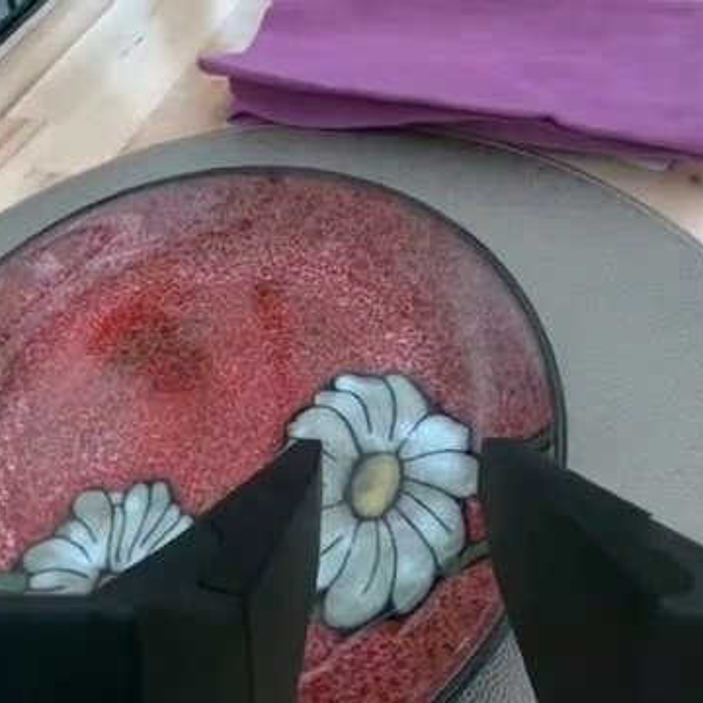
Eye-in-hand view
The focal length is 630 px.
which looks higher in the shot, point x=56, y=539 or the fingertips The fingertips are higher in the shot.
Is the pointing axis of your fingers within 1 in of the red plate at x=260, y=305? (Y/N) N
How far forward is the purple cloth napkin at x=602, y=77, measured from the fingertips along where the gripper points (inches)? The purple cloth napkin at x=602, y=77 is 8.0 in ahead.
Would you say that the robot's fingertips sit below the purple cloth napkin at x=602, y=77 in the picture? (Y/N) Y.
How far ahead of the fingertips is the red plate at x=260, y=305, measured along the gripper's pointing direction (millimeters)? About 123 mm along the axis.
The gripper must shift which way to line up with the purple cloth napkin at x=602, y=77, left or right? I'm going with right.
